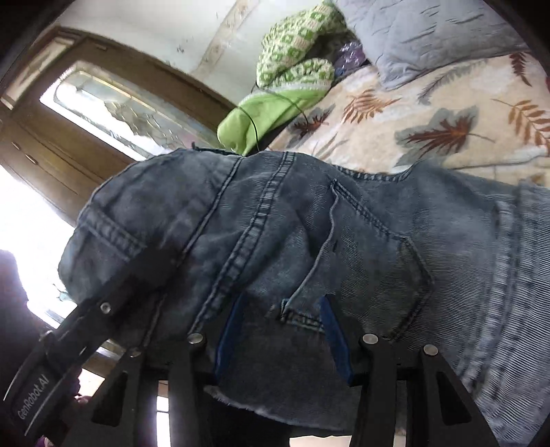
Tell me the distance from the camera to the spot at (276,94). [centimeters] 48.9 cm
If I'm looking through this camera, how far away is the spot at (146,117), in centimeters? 78.6 cm
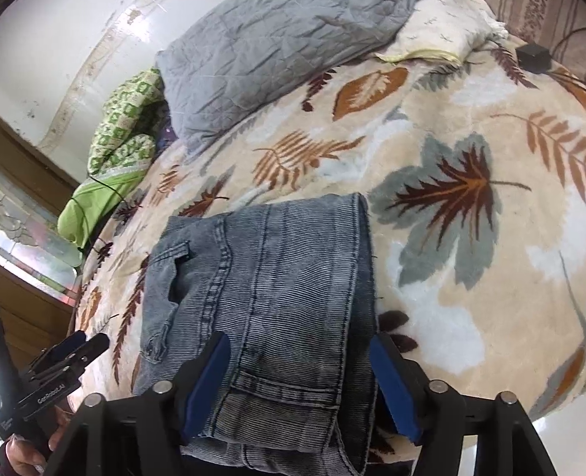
Tell me the distance from the camera to the spot at (490,136). [centimeters] 18.9 cm
If I'm looking through this camera, how far away is the spot at (368,168), in centimeters? 23.5 cm
